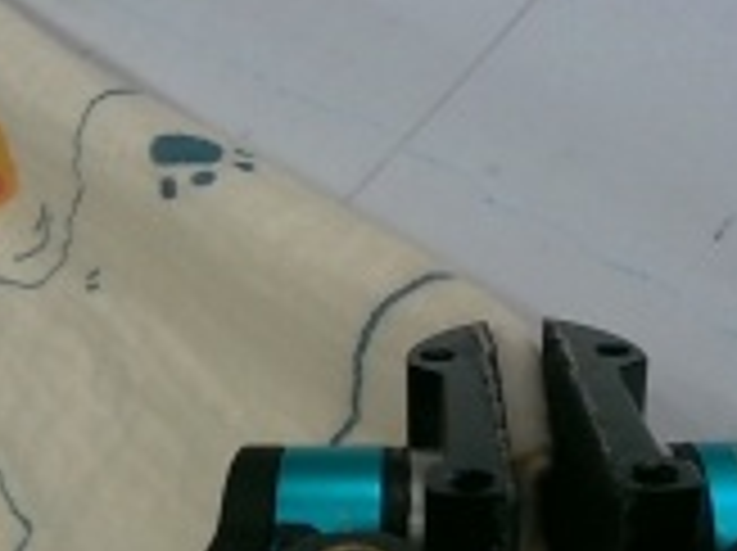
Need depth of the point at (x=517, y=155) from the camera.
~0.160 m

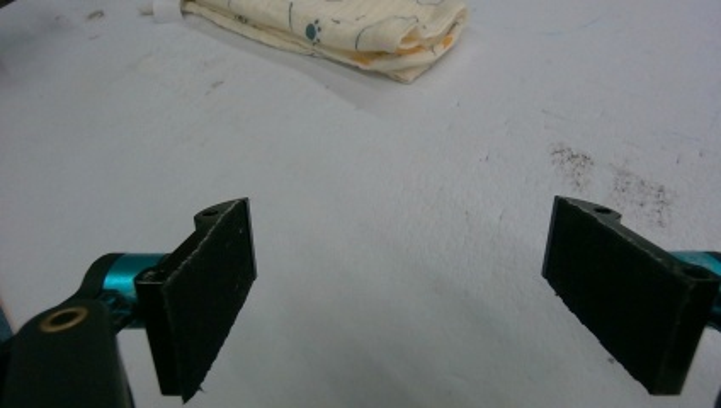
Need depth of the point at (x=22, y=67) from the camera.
~0.332 m

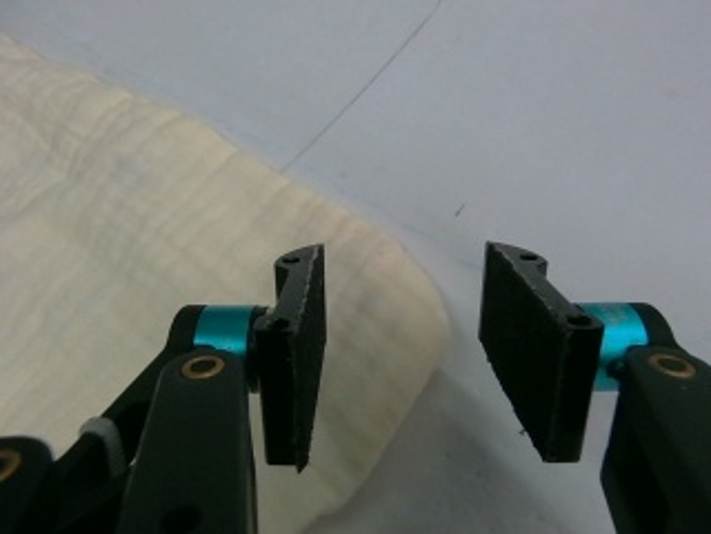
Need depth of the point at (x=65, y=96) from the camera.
~0.195 m

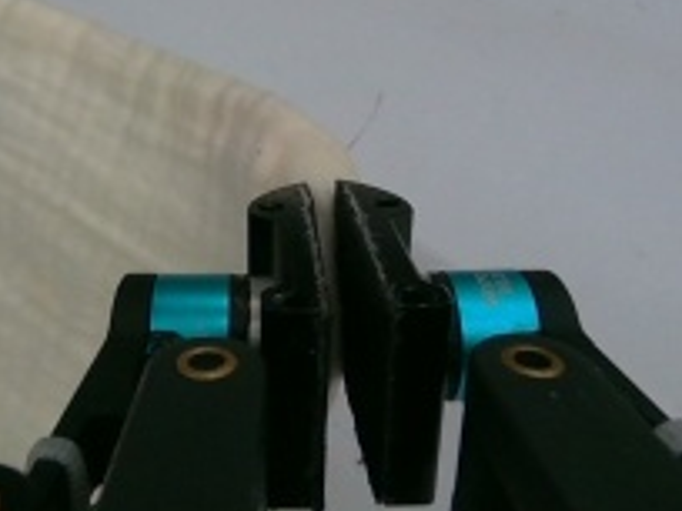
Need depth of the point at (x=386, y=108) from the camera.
~0.231 m

